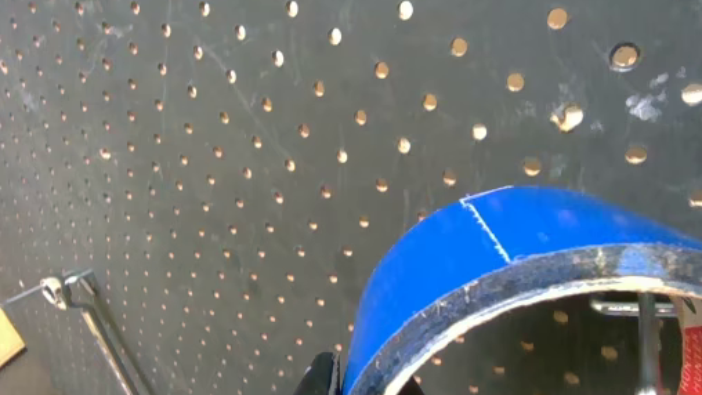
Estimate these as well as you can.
**Question:** Please report how much more distance separates the camera from the spot at pixel 293,163 than from the spot at pixel 691,289. No need to be exact. Don't use digits.
**Answer:** Thirteen centimetres.

**Question:** Of the two, the spot at pixel 672,162 and the spot at pixel 362,28, which one is farther back?
**Answer:** The spot at pixel 362,28.

**Question:** how much further is the spot at pixel 127,89 than the spot at pixel 610,124 from the cam
No need to be exact. Don't use digits.
**Answer:** Ten centimetres.

**Question:** Can you tell me whether the blue tape roll at 511,245 or the spot at pixel 330,3 is closer to the camera?
**Answer:** The blue tape roll at 511,245.

**Question:** Please compute the straight-line distance between the spot at pixel 362,28 and the blue tape roll at 511,245. No need to be exact. Don't use digits.
**Answer:** Ten centimetres.

**Question:** If you measured straight from the spot at pixel 330,3 to the spot at pixel 610,124 with a ruler, what would you get? No need to be exact. Don't use digits.
**Answer:** Nine centimetres.

